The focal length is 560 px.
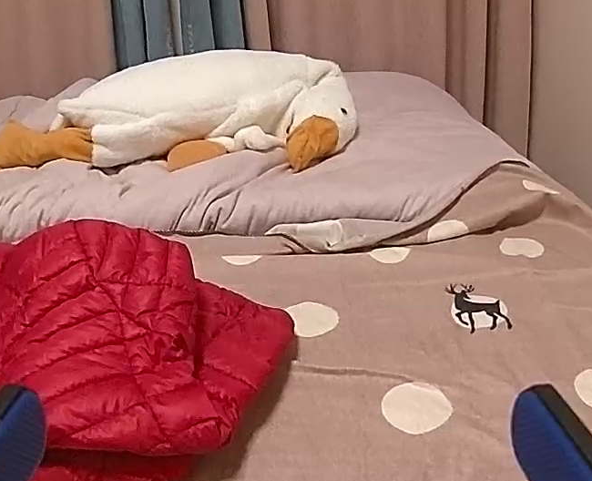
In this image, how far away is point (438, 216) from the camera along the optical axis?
2.705 feet

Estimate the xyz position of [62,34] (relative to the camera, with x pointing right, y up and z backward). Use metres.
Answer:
(-0.697, 0.617, -1.490)

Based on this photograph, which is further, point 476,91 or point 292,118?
point 476,91

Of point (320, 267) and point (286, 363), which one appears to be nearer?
point (286, 363)

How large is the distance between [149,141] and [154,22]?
0.676 metres

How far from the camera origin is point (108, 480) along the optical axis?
398 mm

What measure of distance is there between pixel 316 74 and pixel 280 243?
478mm

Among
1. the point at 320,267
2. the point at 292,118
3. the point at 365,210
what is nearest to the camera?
the point at 320,267

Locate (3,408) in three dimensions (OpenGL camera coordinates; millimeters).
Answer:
(-55, -32, -92)

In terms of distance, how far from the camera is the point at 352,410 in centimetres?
50.1

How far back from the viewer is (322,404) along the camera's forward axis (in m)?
0.510

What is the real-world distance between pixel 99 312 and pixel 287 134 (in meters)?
0.639

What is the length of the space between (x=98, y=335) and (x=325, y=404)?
217 mm

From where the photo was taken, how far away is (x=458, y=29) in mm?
1542

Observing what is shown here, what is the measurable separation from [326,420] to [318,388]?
0.044 m

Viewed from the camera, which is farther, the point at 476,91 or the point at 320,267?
the point at 476,91

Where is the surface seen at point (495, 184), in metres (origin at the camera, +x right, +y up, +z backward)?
(0.319, 0.089, -0.856)

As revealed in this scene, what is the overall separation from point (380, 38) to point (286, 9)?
283 mm

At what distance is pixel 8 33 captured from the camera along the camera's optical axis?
1.473 m

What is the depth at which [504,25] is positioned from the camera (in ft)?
4.930

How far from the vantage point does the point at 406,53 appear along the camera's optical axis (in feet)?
5.090

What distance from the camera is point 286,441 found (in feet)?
1.538

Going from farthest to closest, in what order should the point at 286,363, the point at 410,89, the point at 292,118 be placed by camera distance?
1. the point at 410,89
2. the point at 292,118
3. the point at 286,363
